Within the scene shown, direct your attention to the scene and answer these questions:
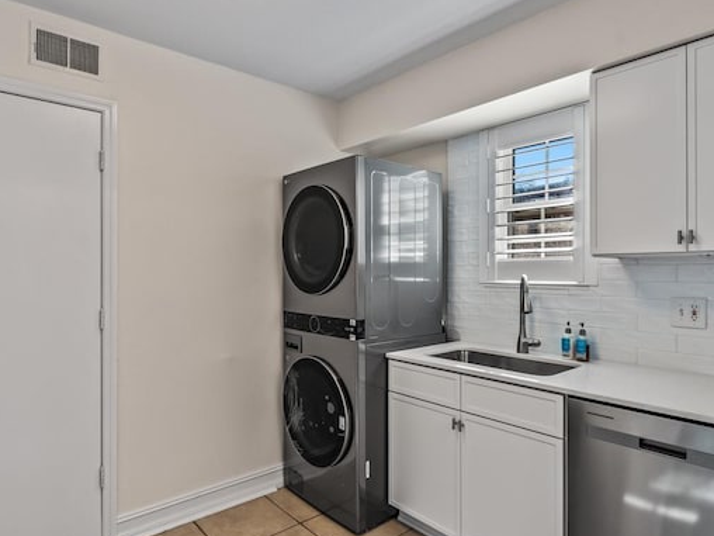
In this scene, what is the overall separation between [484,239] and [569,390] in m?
1.23

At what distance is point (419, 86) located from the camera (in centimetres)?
273

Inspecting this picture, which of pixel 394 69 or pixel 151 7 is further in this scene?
pixel 394 69

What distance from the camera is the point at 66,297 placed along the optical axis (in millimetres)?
2267

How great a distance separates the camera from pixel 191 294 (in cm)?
265

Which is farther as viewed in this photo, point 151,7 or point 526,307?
point 526,307

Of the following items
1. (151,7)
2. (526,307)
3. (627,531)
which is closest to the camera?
(627,531)

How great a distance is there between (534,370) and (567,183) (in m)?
0.98

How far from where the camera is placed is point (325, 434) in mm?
2671

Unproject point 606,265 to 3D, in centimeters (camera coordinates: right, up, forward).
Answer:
(121, 1, 231)

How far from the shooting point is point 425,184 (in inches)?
112

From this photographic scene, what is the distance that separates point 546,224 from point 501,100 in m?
0.71

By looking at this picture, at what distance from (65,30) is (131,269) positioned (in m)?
1.17

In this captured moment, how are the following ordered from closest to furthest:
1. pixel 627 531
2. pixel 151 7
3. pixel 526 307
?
pixel 627 531, pixel 151 7, pixel 526 307

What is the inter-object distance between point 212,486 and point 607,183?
101 inches

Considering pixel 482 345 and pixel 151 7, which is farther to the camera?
pixel 482 345

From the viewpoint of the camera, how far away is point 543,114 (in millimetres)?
2557

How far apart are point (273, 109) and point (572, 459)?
98.7 inches

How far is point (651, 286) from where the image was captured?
2.16 m

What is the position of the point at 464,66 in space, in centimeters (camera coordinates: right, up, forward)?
(56, 105, 249)

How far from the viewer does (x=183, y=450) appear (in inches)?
103

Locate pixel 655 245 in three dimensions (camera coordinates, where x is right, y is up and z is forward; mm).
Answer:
(1158, 87, 1853)

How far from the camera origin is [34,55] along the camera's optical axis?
215 cm
